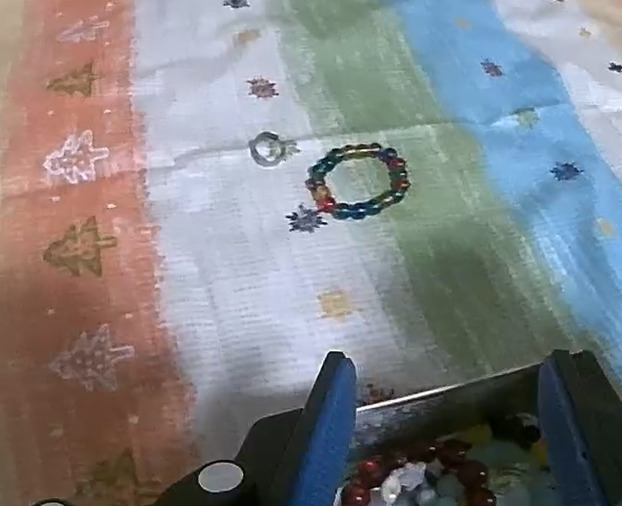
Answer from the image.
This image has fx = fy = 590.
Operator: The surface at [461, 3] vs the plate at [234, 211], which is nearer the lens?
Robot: I don't see any plate in this image.
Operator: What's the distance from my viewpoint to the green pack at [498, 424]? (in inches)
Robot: I don't see the green pack anywhere in the frame.
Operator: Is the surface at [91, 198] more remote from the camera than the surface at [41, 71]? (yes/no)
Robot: no
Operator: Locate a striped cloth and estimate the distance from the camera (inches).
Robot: [209, 265], 12.6 in
